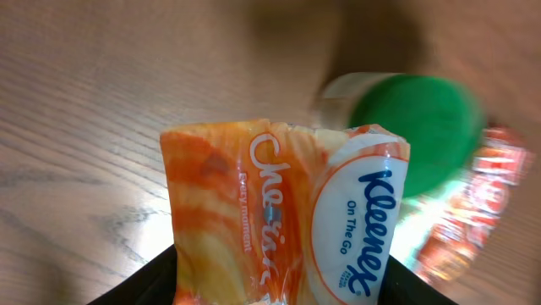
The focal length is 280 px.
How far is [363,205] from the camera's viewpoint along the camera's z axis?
0.067m

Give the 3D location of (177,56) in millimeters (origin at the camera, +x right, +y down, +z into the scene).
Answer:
(-66, -66, 187)

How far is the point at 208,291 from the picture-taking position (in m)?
0.074

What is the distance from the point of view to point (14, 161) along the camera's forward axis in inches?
7.44

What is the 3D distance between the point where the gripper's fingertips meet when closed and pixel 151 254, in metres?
0.173

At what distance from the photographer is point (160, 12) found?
178 mm

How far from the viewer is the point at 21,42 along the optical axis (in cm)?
17.0

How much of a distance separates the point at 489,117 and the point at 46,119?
0.349 m

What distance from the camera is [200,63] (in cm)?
19.1

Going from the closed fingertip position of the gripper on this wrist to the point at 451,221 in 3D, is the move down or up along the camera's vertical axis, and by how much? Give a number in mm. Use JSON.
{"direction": "down", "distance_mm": 34}

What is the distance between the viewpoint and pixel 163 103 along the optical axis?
0.637ft

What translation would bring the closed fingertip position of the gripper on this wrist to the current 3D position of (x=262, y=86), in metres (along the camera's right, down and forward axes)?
(-0.007, -0.082, 0.107)

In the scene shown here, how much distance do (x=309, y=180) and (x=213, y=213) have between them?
27 mm

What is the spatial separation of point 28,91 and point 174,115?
0.304 feet

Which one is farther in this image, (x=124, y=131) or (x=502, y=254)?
(x=502, y=254)

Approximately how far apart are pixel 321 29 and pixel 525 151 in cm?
23.0

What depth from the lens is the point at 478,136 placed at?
0.243 meters

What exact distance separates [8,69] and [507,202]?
1.413 feet

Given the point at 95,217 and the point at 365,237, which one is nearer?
the point at 365,237

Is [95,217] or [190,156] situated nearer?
[190,156]

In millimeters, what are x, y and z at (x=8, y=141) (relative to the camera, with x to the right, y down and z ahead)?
(-180, -8, 185)

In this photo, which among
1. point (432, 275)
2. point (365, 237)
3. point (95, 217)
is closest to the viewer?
point (365, 237)

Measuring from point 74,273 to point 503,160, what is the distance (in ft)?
1.276

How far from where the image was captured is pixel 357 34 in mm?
203

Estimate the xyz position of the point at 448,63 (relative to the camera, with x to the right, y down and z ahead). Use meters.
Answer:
(0.142, -0.072, 0.220)

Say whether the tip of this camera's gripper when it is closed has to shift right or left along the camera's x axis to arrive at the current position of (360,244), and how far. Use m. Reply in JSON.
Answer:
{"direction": "right", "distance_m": 0.023}

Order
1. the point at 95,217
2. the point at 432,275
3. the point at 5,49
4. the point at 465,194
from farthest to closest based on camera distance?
the point at 432,275
the point at 465,194
the point at 95,217
the point at 5,49
